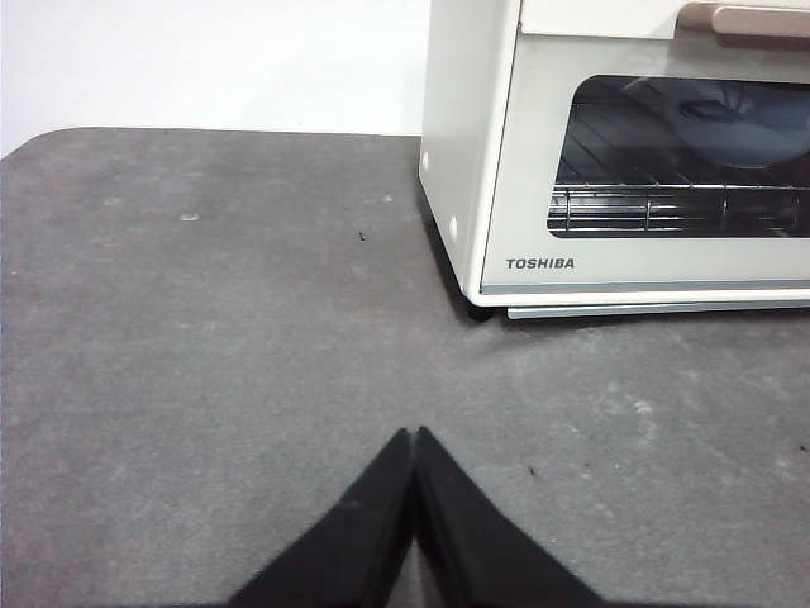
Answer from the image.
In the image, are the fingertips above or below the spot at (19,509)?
above
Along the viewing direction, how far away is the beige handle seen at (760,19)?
0.243m
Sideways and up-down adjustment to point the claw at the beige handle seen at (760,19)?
0.145m to the right / 0.099m up
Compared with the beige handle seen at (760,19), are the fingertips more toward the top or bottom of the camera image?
bottom
